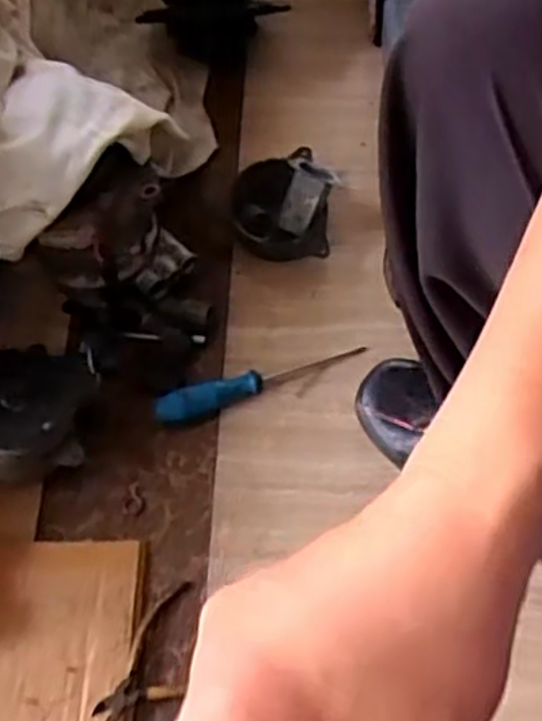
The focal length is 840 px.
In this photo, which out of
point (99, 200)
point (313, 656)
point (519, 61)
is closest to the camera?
point (313, 656)

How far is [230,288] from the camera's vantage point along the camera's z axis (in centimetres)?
82.6

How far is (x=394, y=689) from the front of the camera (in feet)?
0.722

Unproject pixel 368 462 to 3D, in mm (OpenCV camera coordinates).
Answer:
(87, 88, 751)

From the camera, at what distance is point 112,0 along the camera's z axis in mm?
931

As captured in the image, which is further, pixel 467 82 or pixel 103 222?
pixel 103 222

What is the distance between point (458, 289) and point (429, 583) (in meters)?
0.209

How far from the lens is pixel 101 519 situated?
749mm

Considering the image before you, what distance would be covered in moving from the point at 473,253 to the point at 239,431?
407 millimetres

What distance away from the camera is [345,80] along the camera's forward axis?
0.920 m

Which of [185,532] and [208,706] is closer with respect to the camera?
[208,706]

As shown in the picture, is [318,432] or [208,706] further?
[318,432]

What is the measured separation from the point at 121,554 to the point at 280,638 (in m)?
0.528

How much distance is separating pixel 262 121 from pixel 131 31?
0.621 feet

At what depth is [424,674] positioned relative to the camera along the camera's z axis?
0.727 ft

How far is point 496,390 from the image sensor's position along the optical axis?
24.7 cm

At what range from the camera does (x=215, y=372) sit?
0.791 metres

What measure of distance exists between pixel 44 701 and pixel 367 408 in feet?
1.120

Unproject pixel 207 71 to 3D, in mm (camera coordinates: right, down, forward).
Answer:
(-69, -314, 894)

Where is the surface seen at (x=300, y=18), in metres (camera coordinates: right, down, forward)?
(0.035, -0.400, 0.952)

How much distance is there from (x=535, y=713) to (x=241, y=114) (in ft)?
2.069

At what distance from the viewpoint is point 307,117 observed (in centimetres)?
90.4

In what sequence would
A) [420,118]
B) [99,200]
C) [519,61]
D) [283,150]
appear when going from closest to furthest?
[519,61] → [420,118] → [99,200] → [283,150]
